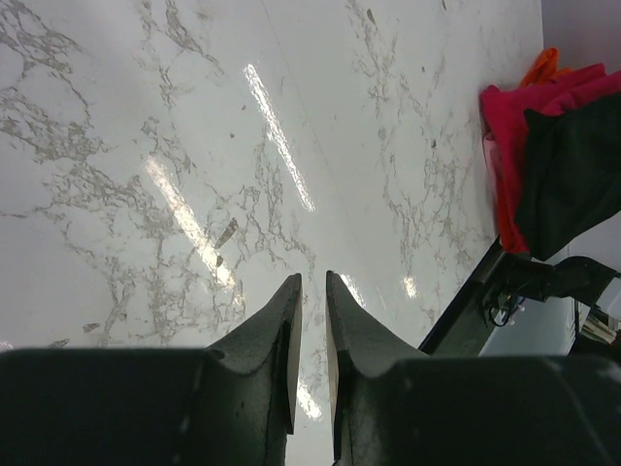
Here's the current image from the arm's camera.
The distance between the lens and the spot at pixel column 142, row 148 is 24 centimeters.
The spot at pixel column 533, row 251 sits 55 centimeters from the camera.
As the crow flies, the spot at pixel column 533, row 251 to the spot at pixel column 442, row 151 is 22 centimeters.
The spot at pixel column 53, row 128 lies at a distance from the spot at pixel column 520, row 304 of about 76 centimeters.
The direct distance between the spot at pixel column 586, row 86 and the spot at pixel column 142, row 148 works out to 60 centimeters.
